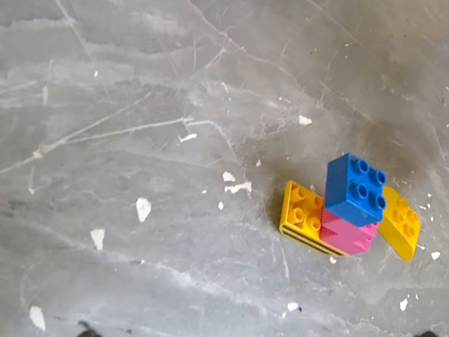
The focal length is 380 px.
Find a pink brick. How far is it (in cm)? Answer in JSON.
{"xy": [352, 238], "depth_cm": 25.9}
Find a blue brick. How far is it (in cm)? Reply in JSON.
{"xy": [356, 203], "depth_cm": 22.2}
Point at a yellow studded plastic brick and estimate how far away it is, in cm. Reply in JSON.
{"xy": [402, 224], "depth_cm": 33.1}
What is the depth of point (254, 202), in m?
0.274
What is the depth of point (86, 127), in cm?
22.4
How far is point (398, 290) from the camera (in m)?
0.329
